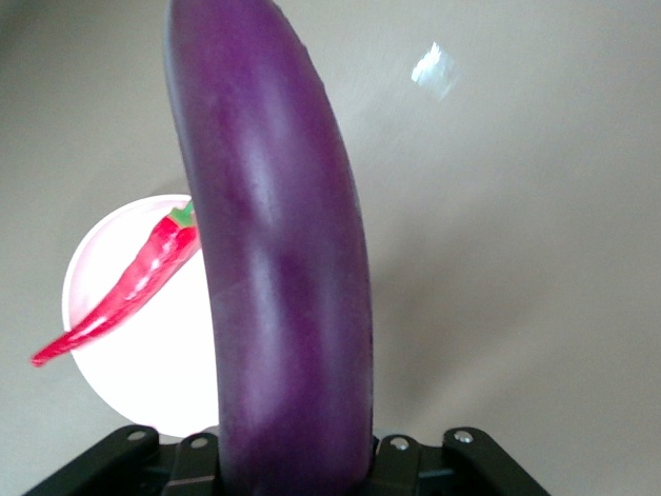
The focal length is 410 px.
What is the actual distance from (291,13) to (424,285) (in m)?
0.228

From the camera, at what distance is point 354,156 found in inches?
12.28

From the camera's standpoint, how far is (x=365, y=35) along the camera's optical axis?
0.297m

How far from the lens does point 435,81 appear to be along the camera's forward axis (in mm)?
297

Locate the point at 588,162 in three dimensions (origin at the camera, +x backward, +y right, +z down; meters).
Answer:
(-0.295, 0.189, -0.062)

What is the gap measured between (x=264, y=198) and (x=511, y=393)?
322 millimetres

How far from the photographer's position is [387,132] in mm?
306

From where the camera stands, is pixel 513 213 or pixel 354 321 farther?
pixel 513 213

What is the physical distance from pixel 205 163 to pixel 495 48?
0.917 ft

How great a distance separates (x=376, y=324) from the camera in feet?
1.085

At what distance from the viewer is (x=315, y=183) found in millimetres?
85

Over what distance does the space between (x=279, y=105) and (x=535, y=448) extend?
1.202ft

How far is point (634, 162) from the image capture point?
29.2 centimetres

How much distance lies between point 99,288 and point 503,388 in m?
0.342

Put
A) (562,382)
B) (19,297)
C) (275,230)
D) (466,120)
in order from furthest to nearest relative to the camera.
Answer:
(19,297) → (562,382) → (466,120) → (275,230)

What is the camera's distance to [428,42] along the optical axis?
0.293 meters

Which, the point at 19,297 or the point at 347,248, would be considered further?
the point at 19,297

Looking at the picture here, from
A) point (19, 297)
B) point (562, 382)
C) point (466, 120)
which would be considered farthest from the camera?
point (19, 297)

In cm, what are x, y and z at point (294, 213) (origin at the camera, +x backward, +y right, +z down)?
(-8.2, -0.7, -0.7)

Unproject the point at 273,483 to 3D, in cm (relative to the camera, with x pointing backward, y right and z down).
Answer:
(-8.9, -1.3, 5.2)

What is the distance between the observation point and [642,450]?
0.325 m

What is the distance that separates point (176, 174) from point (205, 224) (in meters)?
0.265

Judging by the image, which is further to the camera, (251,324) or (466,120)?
(466,120)
